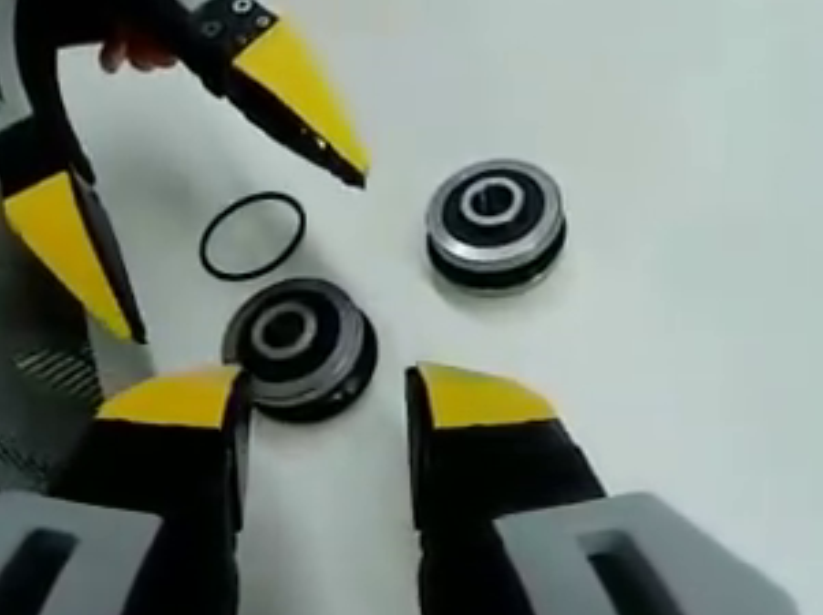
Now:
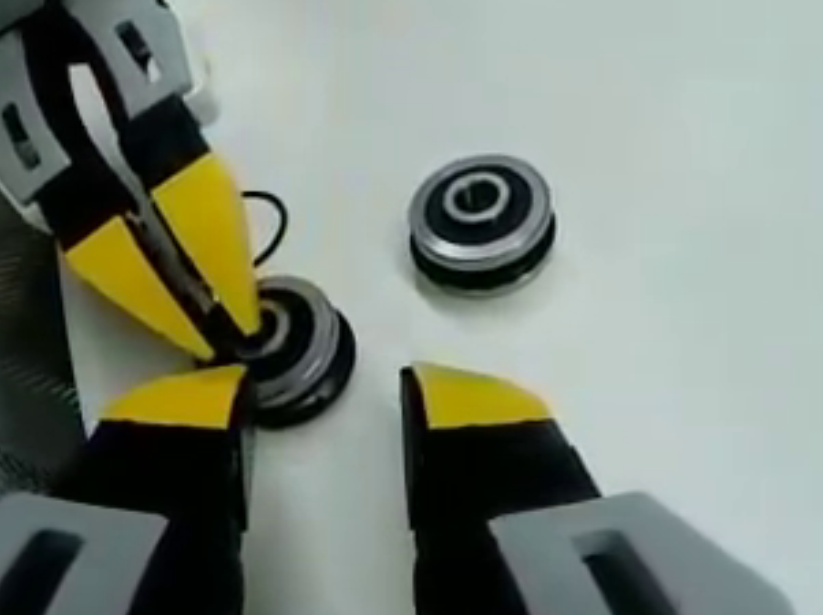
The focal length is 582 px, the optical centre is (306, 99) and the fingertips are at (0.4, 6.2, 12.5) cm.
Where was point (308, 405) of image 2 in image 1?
[335, 401]
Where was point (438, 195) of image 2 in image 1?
[455, 198]
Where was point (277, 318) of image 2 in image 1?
[304, 318]
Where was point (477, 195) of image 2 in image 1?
[492, 198]
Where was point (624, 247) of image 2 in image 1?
[629, 248]
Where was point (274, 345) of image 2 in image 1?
[303, 345]
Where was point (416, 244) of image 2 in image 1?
[433, 245]
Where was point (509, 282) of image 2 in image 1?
[523, 283]
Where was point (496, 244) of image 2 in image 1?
[510, 246]
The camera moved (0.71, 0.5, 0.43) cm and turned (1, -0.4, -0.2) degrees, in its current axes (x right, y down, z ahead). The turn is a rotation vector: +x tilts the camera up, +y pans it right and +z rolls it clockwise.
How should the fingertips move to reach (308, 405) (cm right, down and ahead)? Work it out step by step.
Same point in image 1: (335, 401)
Lens distortion: too large to triangulate
Estimated depth ≈ 13.3 cm
Right of the camera ≈ 0.1 cm
Down from the camera ≈ 7.7 cm
From the fingertips = (right, down, depth) - fingertips = (0.1, 7.7, 13.3) - (0.4, 6.2, 12.5) = (-0.3, 1.5, 0.8) cm
Between the fingers? maybe
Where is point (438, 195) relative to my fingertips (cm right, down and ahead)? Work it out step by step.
Same point in image 1: (455, 198)
Lens distortion: small
With the camera's turn undone = (455, 198) rotated by (-1, 0.4, 0.2) degrees = (459, 209)
Shift in x = 459 - 438 = 21 px
Pixels from centre = 459 - 306 = 153 px
Depth = (focal length × move right - pixels from centre × move ahead) / shift = (582 × 0.71 - 153 × 0.43) / 21 = (413.22 - 65.79) / 21 = 347.43 / 21 = 16.5 cm
Right of the camera ≈ 3.9 cm
Down from the camera ≈ 2.8 cm
From the fingertips = (right, down, depth) - fingertips = (3.9, 2.8, 16.5) - (0.4, 6.2, 12.5) = (3.5, -3.4, 4.0) cm
Between the fingers? no
